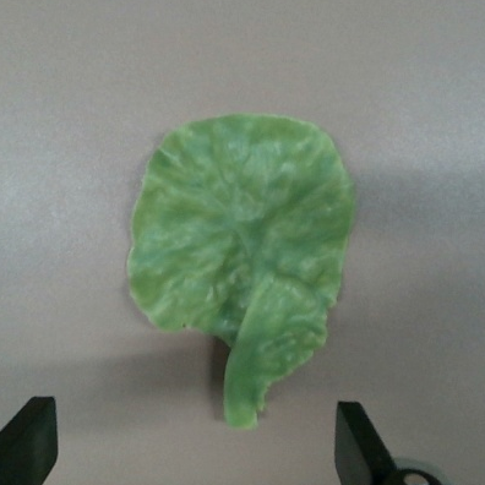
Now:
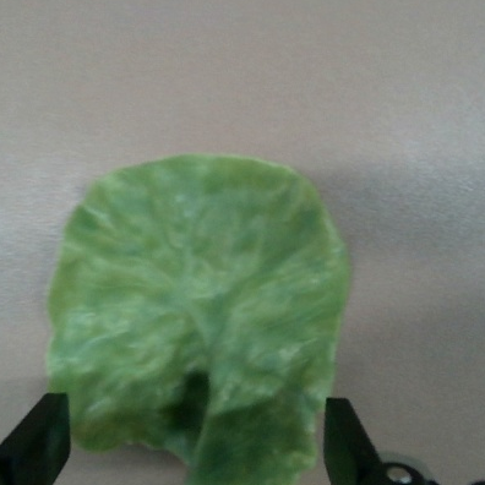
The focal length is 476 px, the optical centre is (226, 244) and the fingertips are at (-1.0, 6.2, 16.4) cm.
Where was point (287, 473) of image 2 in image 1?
[304, 349]
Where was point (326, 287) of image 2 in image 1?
[338, 214]
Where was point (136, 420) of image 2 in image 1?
[194, 309]
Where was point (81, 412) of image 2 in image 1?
[155, 301]
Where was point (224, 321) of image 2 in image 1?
[262, 237]
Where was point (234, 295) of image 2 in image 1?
[269, 219]
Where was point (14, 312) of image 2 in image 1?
[105, 229]
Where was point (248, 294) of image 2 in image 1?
[279, 218]
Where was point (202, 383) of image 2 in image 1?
[243, 284]
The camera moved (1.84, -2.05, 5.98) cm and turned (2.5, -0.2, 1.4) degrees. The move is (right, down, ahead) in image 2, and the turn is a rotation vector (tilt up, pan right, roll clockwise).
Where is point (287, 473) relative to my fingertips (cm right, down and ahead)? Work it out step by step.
In image 1: (304, 349)
Lens distortion: small
With the camera's turn undone = (304, 349) rotated by (-2.5, 0.2, -1.4) degrees = (309, 369)
Disparity in y = 369 - 473 = -104 px
Pixels from centre = 369 - 244 = 125 px
Depth = (focal length · move down - pixels from centre · move ahead) / disparity = (476 · (-2.05) - 125 · 5.98) / (-104) = (-975.8 - 747.5) / (-104) = -1723.3 / (-104) = 16.6 cm
Right of the camera = (x - centre x) · depth / focal length = (287 - 226) · 16.6 / 476 = 2.1 cm
Down from the camera = (y - centre y) · depth / focal length = (473 - 244) · 16.6 / 476 = 8.0 cm
From the fingertips = (right, down, depth) - fingertips = (2.1, 8.0, 16.6) - (-1.0, 6.2, 16.4) = (3.1, 1.8, 0.2) cm
Between the fingers? no
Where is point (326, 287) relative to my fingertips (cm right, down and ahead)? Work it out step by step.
In image 1: (338, 214)
Lens distortion: small
With the camera's turn undone = (338, 214) rotated by (-2.5, 0.2, -1.4) degrees = (339, 232)
Disparity in y = 232 - 287 = -55 px
Pixels from centre = 232 - 244 = -12 px
Depth = (focal length · move down - pixels from centre · move ahead) / disparity = (476 · (-2.05) - (-12) · 5.98) / (-55) = (-975.8 - (-71.76)) / (-55) = -904.04 / (-55) = 16.4 cm
Right of the camera = (x - centre x) · depth / focal length = (326 - 226) · 16.4 / 476 = 3.4 cm
Down from the camera = (y - centre y) · depth / focal length = (287 - 244) · 16.4 / 476 = 1.5 cm
From the fingertips = (right, down, depth) - fingertips = (3.4, 1.5, 16.4) - (-1.0, 6.2, 16.4) = (4.4, -4.7, 0.0) cm
Between the fingers? no
